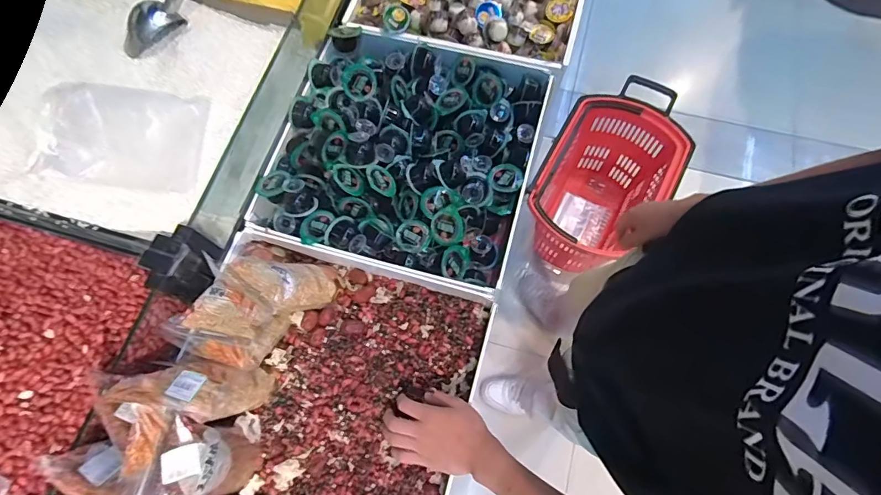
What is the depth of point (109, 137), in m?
0.56
